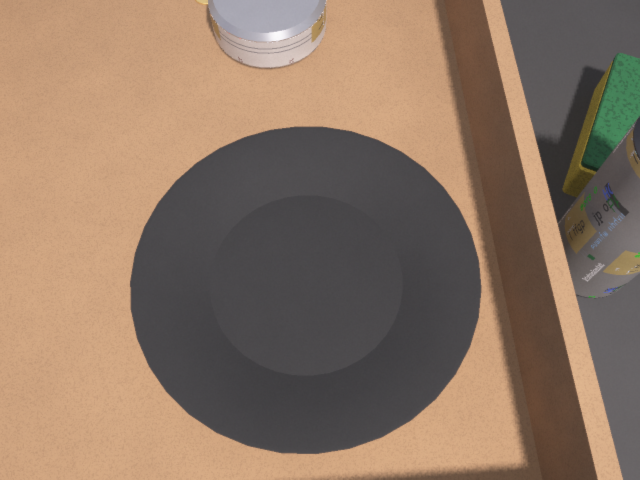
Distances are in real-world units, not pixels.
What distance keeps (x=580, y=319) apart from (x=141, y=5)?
39.1 centimetres

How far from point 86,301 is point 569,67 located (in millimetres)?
375

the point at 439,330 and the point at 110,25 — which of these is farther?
the point at 110,25

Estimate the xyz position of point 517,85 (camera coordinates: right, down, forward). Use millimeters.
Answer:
(114, -89, 359)

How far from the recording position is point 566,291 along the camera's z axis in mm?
305

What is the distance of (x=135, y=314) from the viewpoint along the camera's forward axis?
1.173 feet

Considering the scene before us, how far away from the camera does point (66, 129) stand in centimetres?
43.4

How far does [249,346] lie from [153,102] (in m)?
0.20

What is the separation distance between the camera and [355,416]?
33.6 cm

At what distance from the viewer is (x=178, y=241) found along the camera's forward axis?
38.4cm

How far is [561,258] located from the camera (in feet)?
1.02

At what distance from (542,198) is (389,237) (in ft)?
0.33

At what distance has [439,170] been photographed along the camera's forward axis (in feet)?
1.37

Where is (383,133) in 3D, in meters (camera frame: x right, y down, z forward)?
(0.044, -0.074, 0.431)

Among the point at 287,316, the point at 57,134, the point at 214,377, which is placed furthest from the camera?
the point at 57,134

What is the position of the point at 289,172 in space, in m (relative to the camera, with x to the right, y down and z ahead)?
(-0.020, -0.044, 0.407)

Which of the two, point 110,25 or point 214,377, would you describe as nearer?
point 214,377

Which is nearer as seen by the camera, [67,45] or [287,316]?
[287,316]

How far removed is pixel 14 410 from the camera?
1.158 ft

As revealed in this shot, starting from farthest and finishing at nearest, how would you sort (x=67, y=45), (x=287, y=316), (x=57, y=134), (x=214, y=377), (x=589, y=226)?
(x=67, y=45) → (x=57, y=134) → (x=287, y=316) → (x=214, y=377) → (x=589, y=226)

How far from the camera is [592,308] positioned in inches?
14.95

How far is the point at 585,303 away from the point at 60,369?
0.32 meters

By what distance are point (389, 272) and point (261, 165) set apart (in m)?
0.11
